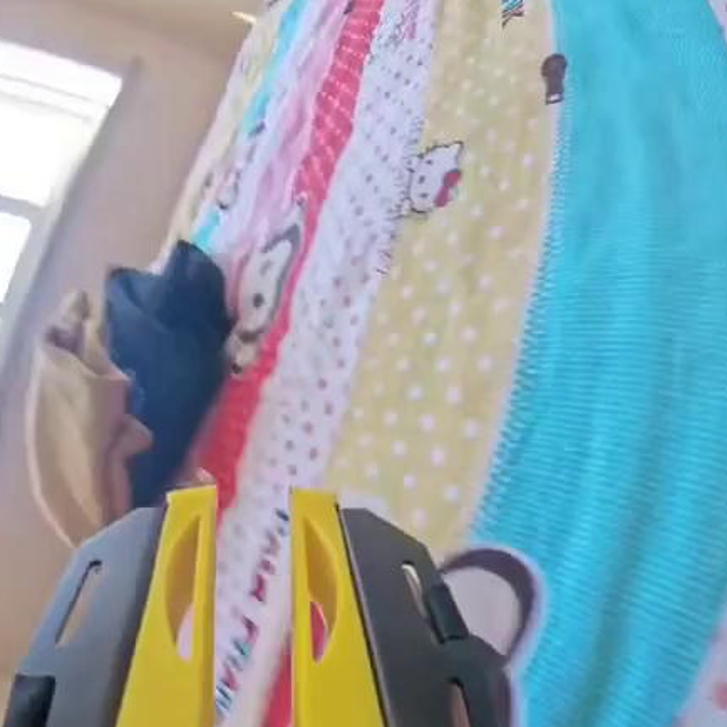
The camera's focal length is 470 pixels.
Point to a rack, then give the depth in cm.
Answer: I can't find the rack in this picture.
